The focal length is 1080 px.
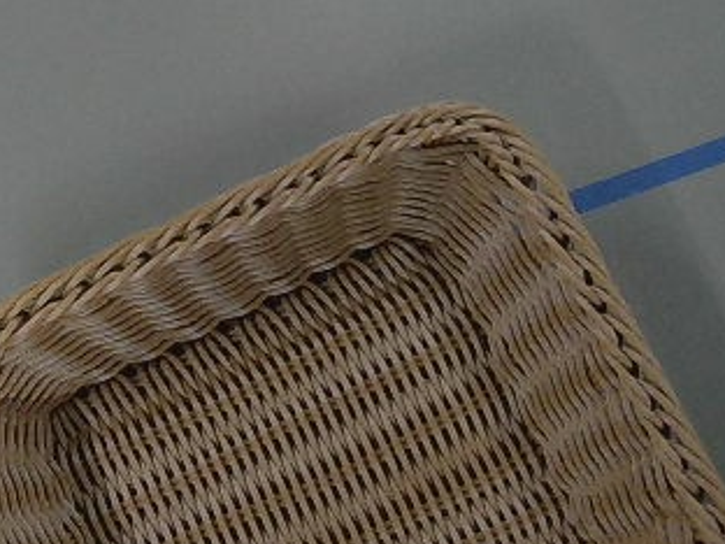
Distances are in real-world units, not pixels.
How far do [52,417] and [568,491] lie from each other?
0.200m

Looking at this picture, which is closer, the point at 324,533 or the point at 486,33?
the point at 324,533

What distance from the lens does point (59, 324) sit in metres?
0.386

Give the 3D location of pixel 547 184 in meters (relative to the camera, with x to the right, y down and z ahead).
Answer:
(0.063, -0.031, 0.386)

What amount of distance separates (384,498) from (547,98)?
0.581 feet

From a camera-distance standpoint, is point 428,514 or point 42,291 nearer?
point 42,291

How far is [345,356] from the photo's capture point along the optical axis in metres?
0.431

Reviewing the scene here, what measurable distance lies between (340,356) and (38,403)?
119mm

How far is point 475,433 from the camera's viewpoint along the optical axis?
429 millimetres

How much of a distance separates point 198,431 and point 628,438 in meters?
0.159

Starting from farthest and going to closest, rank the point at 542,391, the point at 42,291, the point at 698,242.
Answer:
the point at 698,242 > the point at 542,391 > the point at 42,291

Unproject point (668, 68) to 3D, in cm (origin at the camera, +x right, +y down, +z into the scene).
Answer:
(12.6, -8.5, 46.5)

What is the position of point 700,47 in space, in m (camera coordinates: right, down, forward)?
(0.139, -0.094, 0.467)

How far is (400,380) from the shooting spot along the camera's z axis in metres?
0.428

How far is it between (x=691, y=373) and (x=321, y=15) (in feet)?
0.685

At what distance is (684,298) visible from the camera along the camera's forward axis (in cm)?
44.9

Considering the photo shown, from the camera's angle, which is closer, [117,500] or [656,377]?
[656,377]

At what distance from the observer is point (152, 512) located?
1.376 feet

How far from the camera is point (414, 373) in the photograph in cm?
42.8

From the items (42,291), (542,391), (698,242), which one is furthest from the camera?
(698,242)

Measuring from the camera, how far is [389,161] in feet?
1.288

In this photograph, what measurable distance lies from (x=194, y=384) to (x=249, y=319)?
3.4cm

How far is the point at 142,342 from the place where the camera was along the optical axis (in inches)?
16.42
